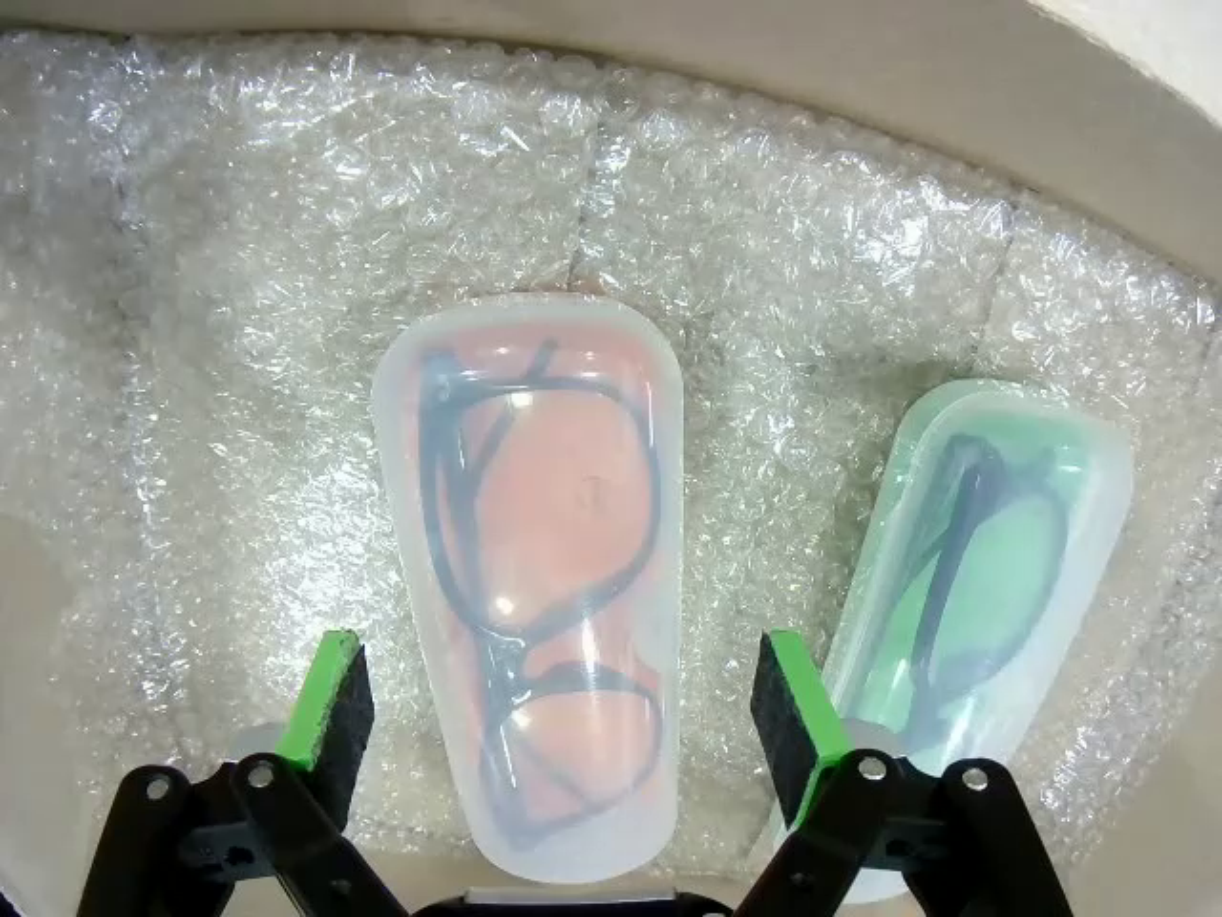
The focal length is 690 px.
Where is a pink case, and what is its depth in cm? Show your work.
Position in the image: (545, 574)
Edges: (409, 588), (680, 588)
Apparent size = 680 - 409 = 271 px
True size ~ 6.9 cm
Distance = focal length * true size / apparent size = 690 * 6.9 / 271 = 17.6 cm
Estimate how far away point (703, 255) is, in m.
0.144
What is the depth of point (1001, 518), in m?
0.144
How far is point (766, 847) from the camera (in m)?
0.217
